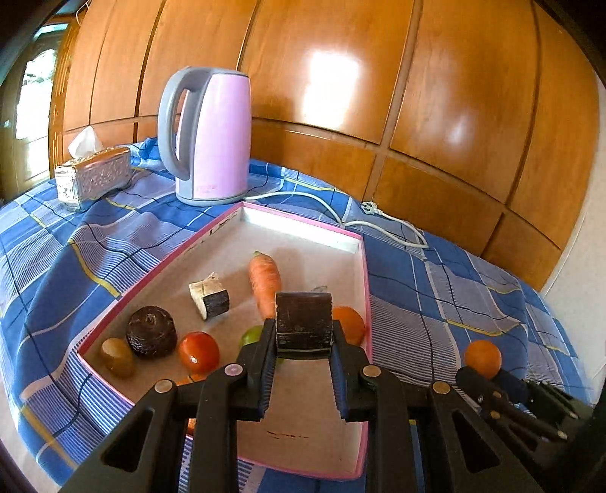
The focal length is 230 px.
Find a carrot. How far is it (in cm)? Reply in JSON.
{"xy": [264, 274], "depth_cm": 20.5}
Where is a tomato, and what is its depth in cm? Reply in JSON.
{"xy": [199, 350], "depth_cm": 13.2}
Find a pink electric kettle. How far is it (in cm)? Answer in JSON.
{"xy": [209, 163], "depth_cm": 32.8}
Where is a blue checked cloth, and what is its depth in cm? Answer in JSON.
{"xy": [442, 278], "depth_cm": 35.1}
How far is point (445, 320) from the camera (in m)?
0.263
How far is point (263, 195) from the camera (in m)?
0.433
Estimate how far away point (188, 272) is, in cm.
21.9
